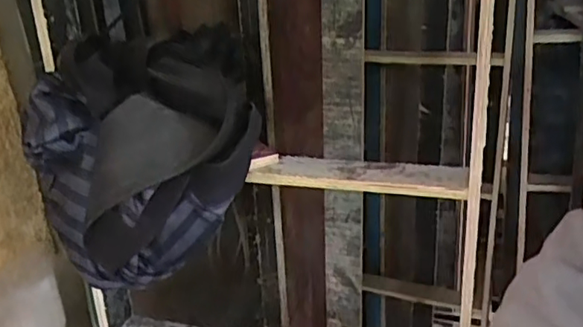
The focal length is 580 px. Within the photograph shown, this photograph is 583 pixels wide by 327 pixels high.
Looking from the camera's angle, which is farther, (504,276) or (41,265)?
(504,276)

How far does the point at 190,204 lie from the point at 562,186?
0.882 m

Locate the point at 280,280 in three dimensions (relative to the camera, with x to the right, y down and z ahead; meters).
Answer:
(-0.018, 0.192, 0.949)

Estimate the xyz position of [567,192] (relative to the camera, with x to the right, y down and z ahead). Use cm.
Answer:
(60.3, 6.4, 126.2)

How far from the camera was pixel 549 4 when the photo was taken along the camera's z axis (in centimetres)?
160.8

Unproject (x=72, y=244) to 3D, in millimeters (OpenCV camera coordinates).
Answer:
(-254, 94, 673)

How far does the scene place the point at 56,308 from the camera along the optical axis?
0.908 m

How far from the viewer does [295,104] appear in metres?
0.886

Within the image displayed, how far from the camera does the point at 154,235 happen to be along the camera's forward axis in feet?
2.238

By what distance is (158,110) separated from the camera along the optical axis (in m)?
0.687

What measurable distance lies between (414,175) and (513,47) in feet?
2.333

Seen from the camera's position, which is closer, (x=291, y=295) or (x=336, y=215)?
(x=336, y=215)

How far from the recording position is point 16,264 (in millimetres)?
831

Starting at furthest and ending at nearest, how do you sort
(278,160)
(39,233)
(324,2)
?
(39,233)
(278,160)
(324,2)

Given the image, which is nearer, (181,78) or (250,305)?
(181,78)

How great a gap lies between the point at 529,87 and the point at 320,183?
2.295ft

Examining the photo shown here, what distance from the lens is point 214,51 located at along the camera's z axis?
2.405 feet

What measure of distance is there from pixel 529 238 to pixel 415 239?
31.2 centimetres

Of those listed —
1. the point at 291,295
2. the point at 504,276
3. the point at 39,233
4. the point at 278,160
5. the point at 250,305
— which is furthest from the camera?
the point at 504,276

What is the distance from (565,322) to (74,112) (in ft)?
1.844

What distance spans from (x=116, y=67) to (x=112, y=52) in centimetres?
1.9

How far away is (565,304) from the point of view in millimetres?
354

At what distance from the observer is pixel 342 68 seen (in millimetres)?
678
